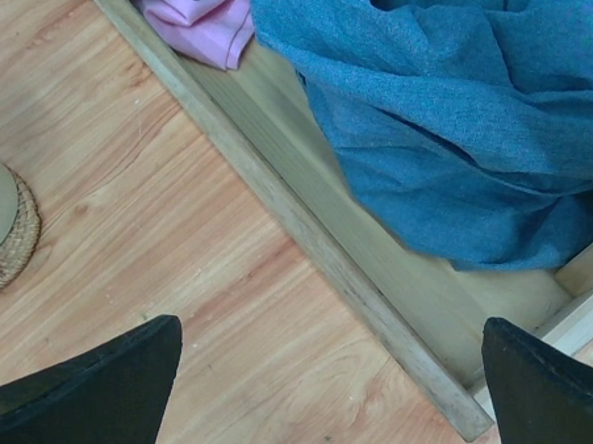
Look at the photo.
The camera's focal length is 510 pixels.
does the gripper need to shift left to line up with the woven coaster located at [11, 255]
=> Yes.
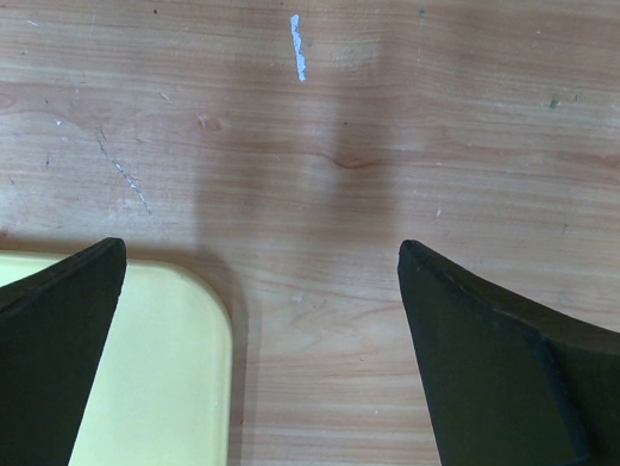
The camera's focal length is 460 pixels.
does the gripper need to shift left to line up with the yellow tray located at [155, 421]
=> Yes.
